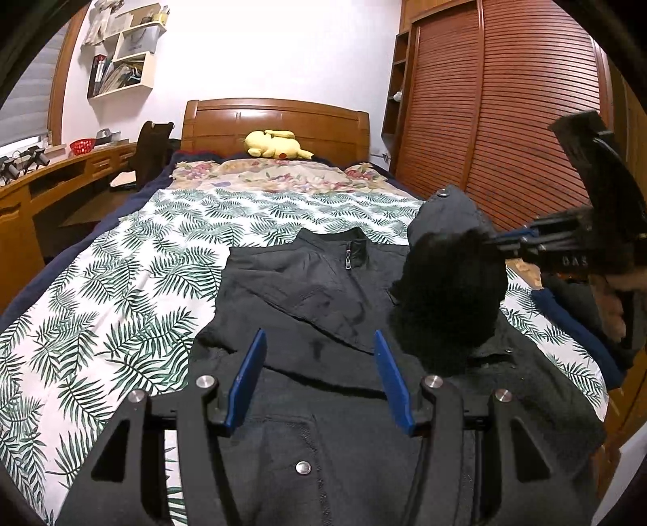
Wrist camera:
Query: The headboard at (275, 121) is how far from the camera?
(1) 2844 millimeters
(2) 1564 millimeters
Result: (2) 1564 millimeters
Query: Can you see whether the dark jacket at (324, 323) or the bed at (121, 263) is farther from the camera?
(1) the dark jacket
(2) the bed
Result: (2) the bed
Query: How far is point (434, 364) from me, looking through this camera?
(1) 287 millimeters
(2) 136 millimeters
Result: (1) 287 millimeters
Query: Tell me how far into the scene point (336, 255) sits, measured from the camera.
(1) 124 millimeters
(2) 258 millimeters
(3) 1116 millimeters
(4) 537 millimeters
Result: (4) 537 millimeters
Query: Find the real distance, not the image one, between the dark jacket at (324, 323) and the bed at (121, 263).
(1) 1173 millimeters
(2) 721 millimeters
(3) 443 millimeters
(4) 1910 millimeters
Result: (3) 443 millimeters
